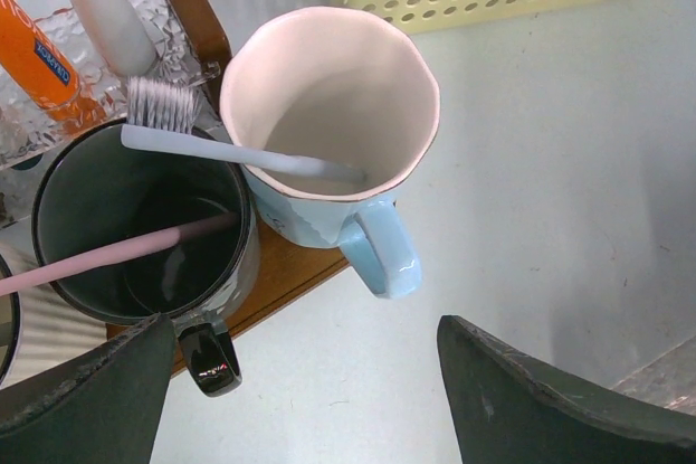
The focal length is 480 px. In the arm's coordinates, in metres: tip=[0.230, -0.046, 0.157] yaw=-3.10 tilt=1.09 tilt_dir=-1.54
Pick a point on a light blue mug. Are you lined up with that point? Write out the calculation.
Light blue mug: at (331, 97)
Where the gripper would land if lowered vertically: (306, 353)
Error right in the picture ≈ 0.013 m
Error up in the picture ≈ 0.117 m
Picture right, in the arm's axes = (cos(yaw), sin(yaw)) = (cos(-3.10), sin(-3.10)) = (-0.999, -0.042)
Picture up, in the arm's axes = (-sin(yaw), cos(yaw)) = (0.042, -0.999)
Move = error right · picture right + error up · picture up = 0.013 · (-0.999, -0.042) + 0.117 · (0.042, -0.999) = (-0.008, -0.117) m
Goal = tip + move = (0.230, -0.046) + (-0.008, -0.117) = (0.222, -0.163) m
Distance to move = √((-0.008)² + (-0.117)²) = 0.117 m
Lined up (within 0.02 m)? 0.117 ≥ 0.02, so no
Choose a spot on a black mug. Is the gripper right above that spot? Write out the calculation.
Black mug: at (120, 192)
Where the gripper would land if lowered vertically: (306, 353)
Error right in the picture ≈ -0.095 m
Error up in the picture ≈ 0.079 m
Picture right, in the arm's axes = (cos(yaw), sin(yaw)) = (cos(-3.10), sin(-3.10)) = (-0.999, -0.042)
Picture up, in the arm's axes = (-sin(yaw), cos(yaw)) = (0.042, -0.999)
Move = error right · picture right + error up · picture up = -0.095 · (-0.999, -0.042) + 0.079 · (0.042, -0.999) = (0.098, -0.075) m
Goal = tip + move = (0.230, -0.046) + (0.098, -0.075) = (0.328, -0.121) m
Distance to move = √(0.098² + (-0.075)²) = 0.123 m
Lined up (within 0.02 m)? 0.123 ≥ 0.02, so no
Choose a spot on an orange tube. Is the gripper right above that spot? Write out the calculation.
Orange tube: at (18, 44)
Where the gripper would land if lowered vertically: (306, 353)
Error right in the picture ≈ -0.130 m
Error up in the picture ≈ 0.136 m
Picture right, in the arm's axes = (cos(yaw), sin(yaw)) = (cos(-3.10), sin(-3.10)) = (-0.999, -0.042)
Picture up, in the arm's axes = (-sin(yaw), cos(yaw)) = (0.042, -0.999)
Move = error right · picture right + error up · picture up = -0.130 · (-0.999, -0.042) + 0.136 · (0.042, -0.999) = (0.136, -0.130) m
Goal = tip + move = (0.230, -0.046) + (0.136, -0.130) = (0.366, -0.176) m
Distance to move = √(0.136² + (-0.130)²) = 0.188 m
Lined up (within 0.02 m)? 0.188 ≥ 0.02, so no
